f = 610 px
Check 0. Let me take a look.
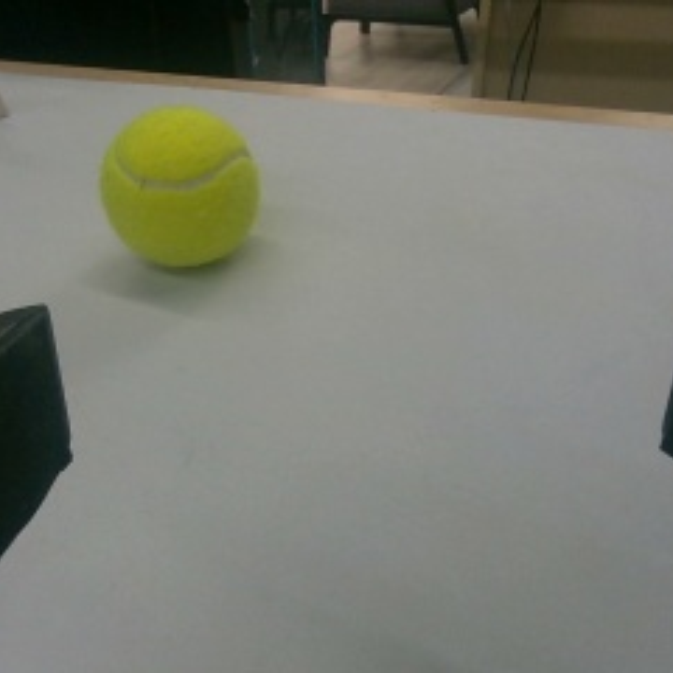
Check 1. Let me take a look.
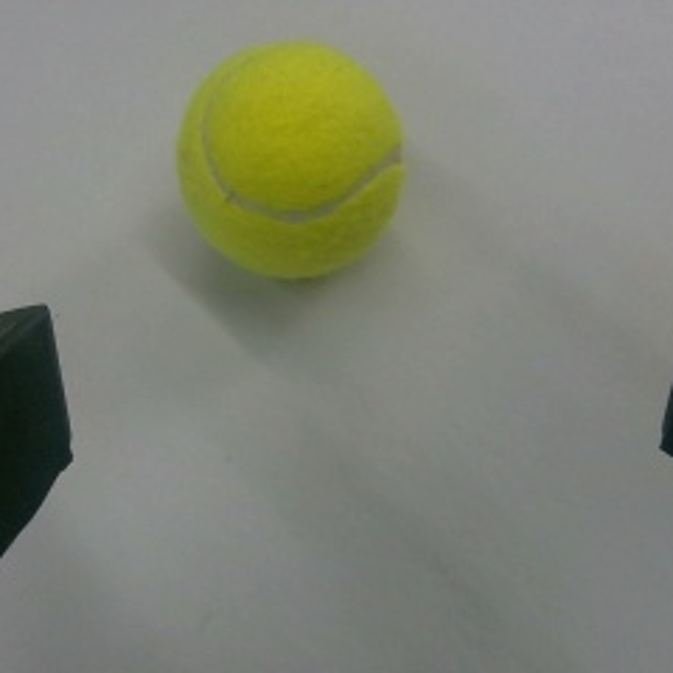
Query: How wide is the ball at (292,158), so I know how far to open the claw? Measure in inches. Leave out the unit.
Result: 2.4
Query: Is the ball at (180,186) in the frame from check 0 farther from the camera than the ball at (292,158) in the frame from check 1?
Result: yes
